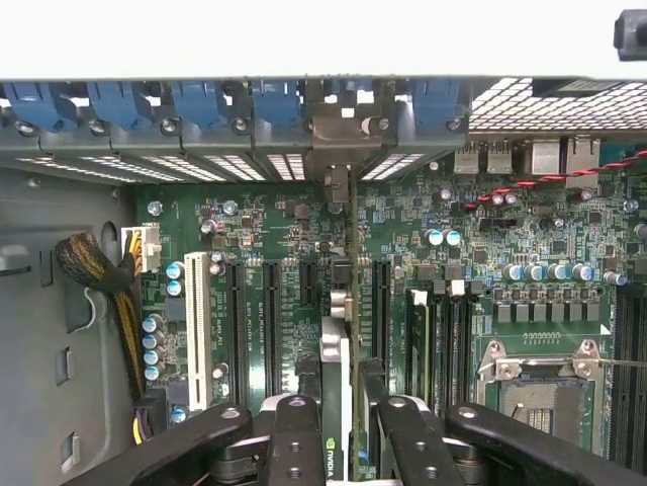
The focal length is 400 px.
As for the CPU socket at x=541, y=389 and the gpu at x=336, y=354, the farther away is the CPU socket.
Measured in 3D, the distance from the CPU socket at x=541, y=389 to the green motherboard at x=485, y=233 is 0.10 metres.
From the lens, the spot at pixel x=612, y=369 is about 0.23 metres away.
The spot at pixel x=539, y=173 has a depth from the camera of 0.20 metres.
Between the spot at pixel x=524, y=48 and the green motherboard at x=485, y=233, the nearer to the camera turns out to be the spot at pixel x=524, y=48.
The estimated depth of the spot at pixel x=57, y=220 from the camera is 0.16 metres.
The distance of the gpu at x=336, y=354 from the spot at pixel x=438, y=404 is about 0.11 metres.
